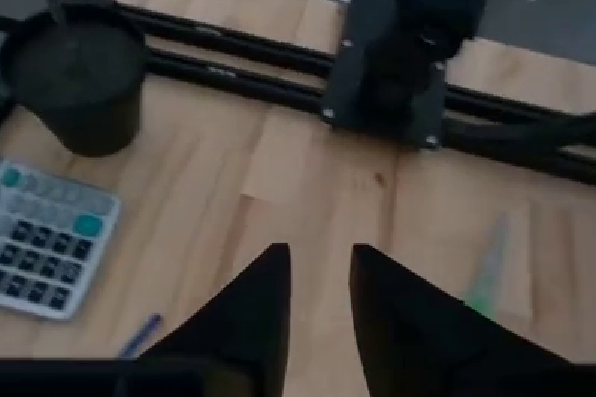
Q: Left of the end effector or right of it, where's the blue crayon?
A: That's left.
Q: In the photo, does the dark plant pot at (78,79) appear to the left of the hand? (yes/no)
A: Yes.
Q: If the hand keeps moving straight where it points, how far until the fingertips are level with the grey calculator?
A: 25.9 cm in the pointing direction.
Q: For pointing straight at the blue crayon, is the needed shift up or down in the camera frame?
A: Camera frame says down.
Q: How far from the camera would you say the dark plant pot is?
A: About 39.8 cm.
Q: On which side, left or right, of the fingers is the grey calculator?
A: Left, as far as I can tell.
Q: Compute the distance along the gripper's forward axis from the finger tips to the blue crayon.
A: That'd be 22.2 cm.
